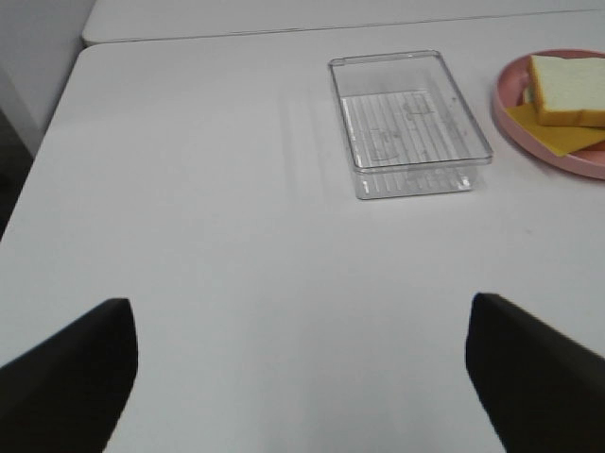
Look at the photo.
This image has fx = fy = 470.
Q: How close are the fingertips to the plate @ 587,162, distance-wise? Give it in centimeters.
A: 44.9cm away.
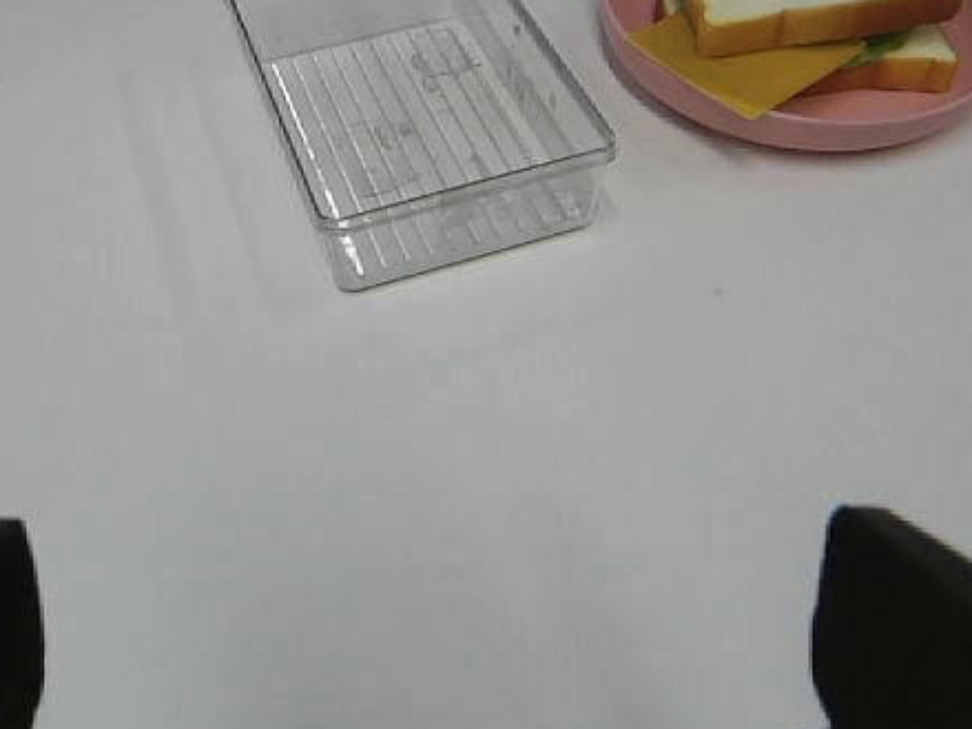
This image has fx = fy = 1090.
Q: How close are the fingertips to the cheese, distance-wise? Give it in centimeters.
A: 44.6cm away.
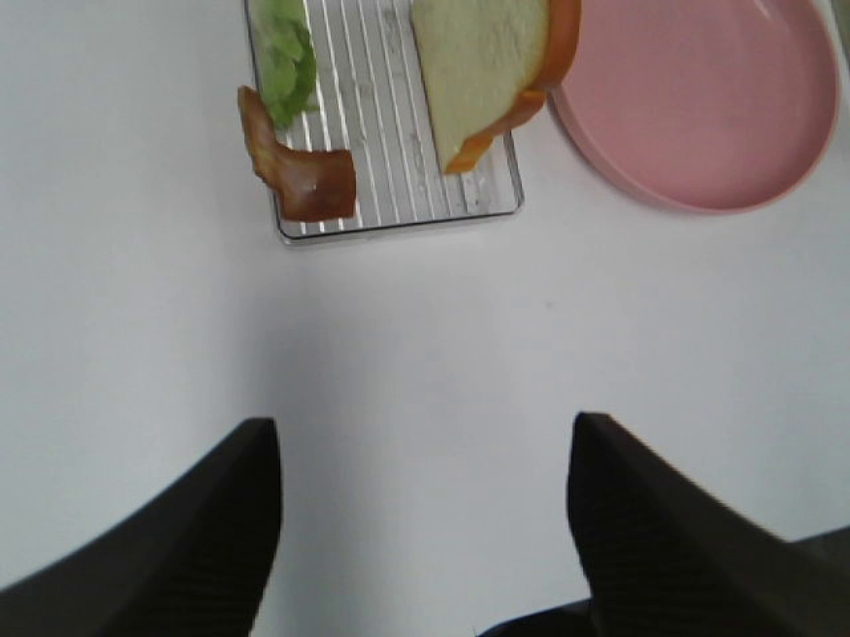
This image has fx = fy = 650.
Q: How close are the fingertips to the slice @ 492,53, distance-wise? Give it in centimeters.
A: 25.5cm away.
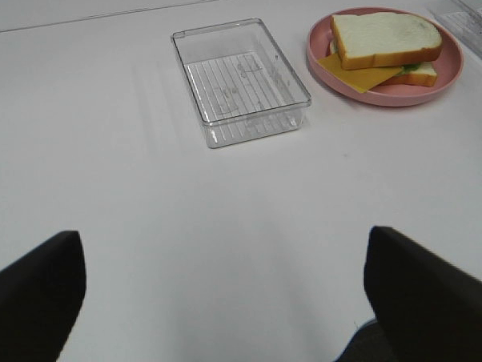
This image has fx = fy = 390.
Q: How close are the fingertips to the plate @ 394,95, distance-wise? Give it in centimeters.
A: 44.2cm away.
